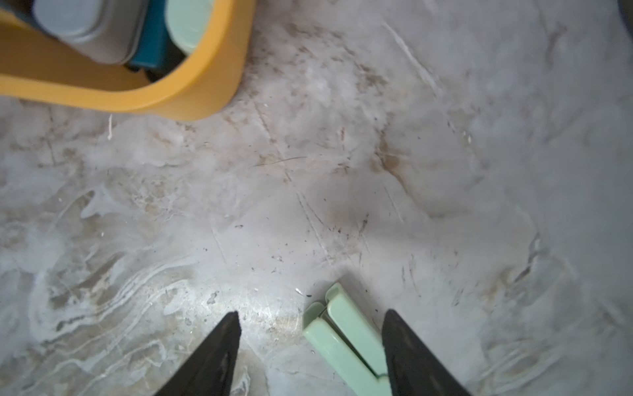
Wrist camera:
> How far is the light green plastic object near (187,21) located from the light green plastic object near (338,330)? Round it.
19cm
